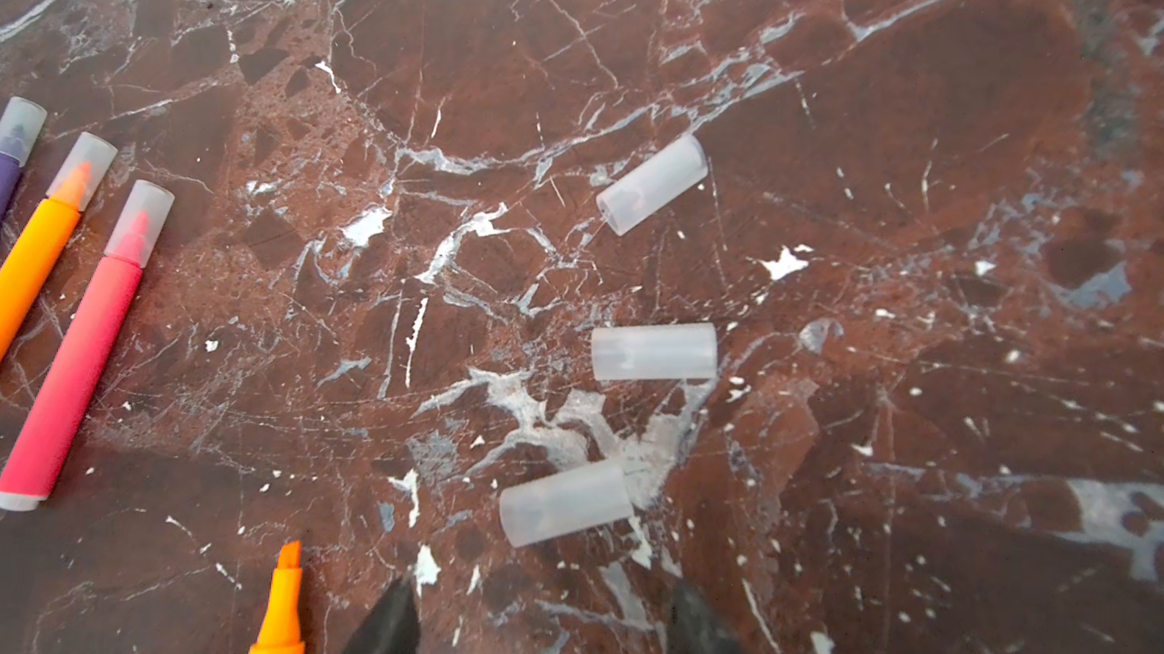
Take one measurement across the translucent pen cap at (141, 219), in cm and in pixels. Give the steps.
Physical size ≈ 3.5 cm
Opposite edges: (124, 259), (156, 186)
Size in the image = √((156 − 124)² + (259 − 186)²) = 80 px
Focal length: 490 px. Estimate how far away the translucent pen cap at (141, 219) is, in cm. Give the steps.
Depth = focal length × physical size ÷ size in the image = 490 × 3.5 ÷ 80 = 21.4 cm
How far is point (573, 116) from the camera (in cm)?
19.7
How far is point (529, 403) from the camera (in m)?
0.16
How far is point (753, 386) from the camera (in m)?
0.15
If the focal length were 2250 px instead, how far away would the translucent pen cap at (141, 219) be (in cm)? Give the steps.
Depth = focal length × physical size ÷ size in the image = 2250 × 3.5 ÷ 80 = 98.4 cm
